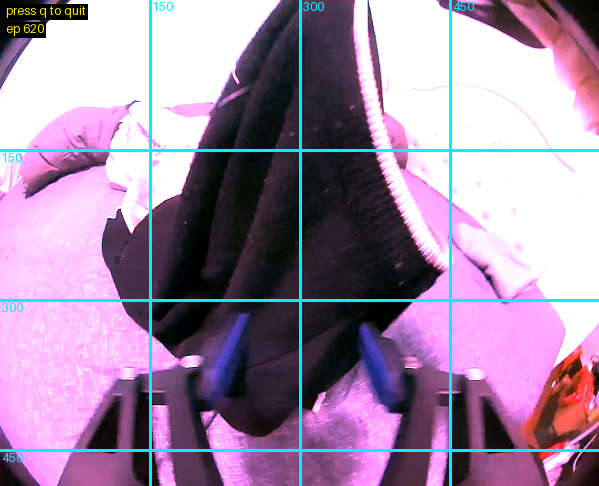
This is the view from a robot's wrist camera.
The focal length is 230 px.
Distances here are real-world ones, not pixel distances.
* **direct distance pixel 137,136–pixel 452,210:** 47.6 inches.
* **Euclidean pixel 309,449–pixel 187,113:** 40.1 inches.
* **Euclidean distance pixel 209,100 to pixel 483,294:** 50.8 inches.
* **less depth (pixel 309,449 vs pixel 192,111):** Pixel 309,449.
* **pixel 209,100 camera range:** 33.4 inches.
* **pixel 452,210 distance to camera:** 31.1 inches.
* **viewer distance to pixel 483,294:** 17.5 inches.
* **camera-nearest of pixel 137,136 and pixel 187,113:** Pixel 137,136.
